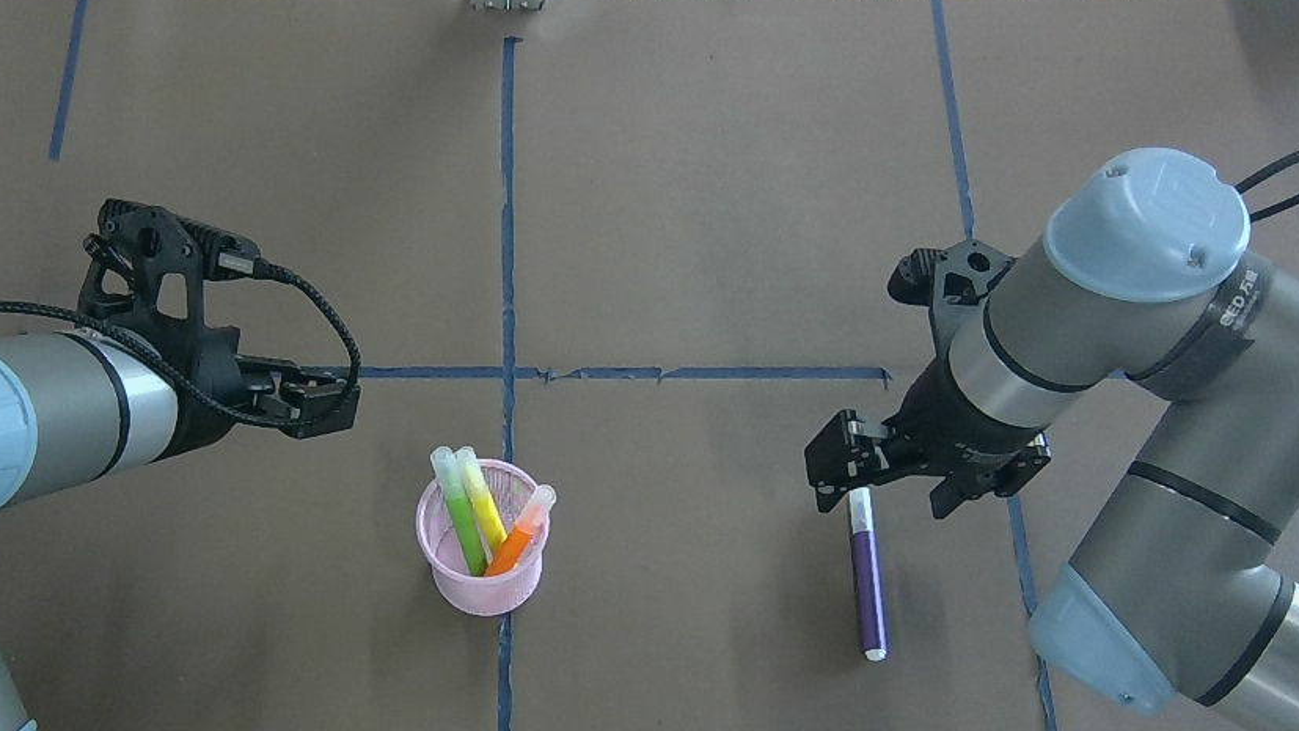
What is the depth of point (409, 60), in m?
1.01
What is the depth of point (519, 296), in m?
0.92
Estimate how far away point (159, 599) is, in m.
0.82
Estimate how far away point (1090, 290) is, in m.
0.52
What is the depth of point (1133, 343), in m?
0.53
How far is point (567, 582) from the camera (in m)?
0.83
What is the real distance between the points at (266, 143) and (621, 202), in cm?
32.0
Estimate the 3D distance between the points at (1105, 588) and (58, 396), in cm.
50.6
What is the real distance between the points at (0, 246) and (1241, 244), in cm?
89.4
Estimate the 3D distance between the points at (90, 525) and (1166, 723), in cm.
81.8
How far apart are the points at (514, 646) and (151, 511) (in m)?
0.30
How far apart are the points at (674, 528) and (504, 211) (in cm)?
31.8
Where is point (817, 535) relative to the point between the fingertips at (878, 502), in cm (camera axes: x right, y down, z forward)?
-2.8, 2.6, 6.2
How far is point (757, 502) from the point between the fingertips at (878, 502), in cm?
9.9
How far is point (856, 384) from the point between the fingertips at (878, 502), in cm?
14.3
